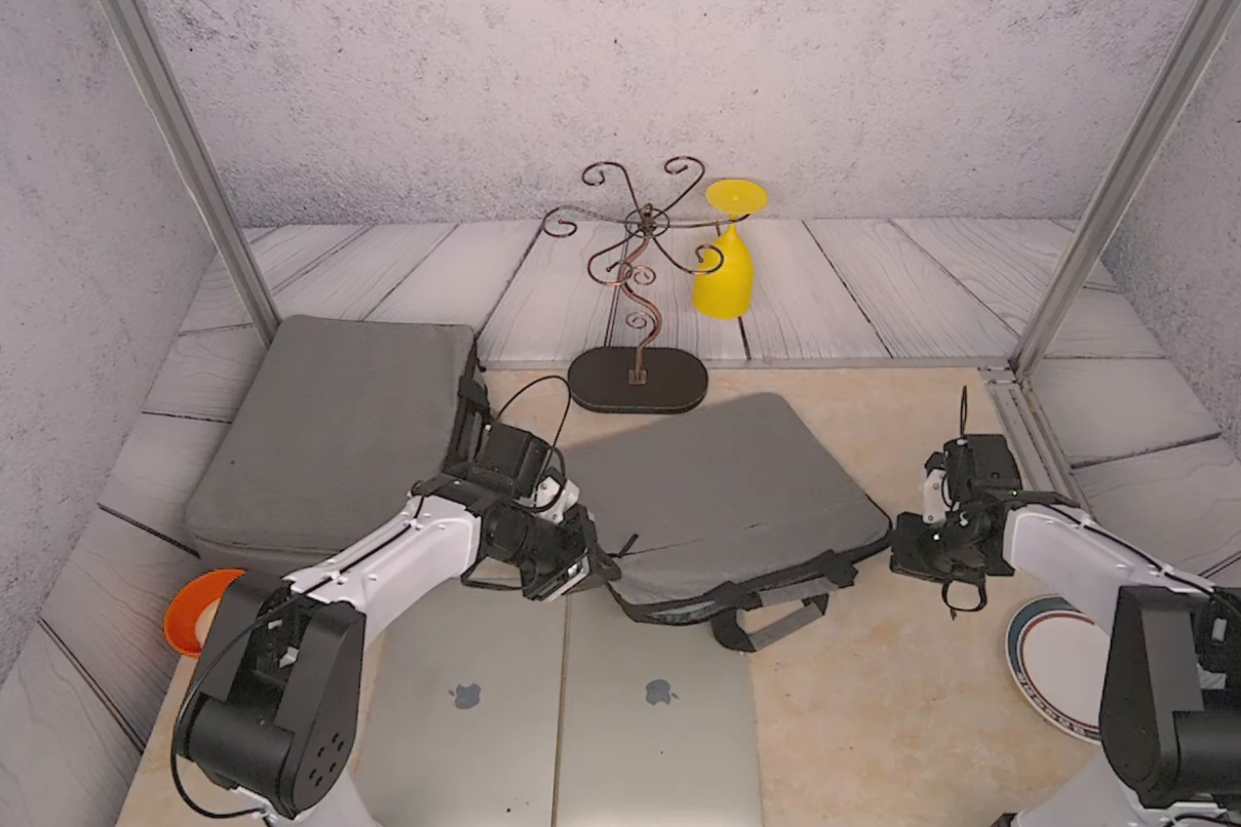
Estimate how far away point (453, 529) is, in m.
0.624
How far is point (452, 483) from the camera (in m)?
0.696
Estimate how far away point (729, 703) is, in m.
0.882
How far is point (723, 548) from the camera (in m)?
0.937
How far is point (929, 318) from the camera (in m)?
1.218
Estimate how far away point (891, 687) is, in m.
0.897
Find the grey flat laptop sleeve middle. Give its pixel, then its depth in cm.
(314, 449), 102.7 cm
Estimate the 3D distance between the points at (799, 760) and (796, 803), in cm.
4.5
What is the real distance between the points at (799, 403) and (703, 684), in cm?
48.0
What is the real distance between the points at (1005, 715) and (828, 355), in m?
0.597
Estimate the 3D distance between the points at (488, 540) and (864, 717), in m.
0.498
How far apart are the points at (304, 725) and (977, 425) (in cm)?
102.5
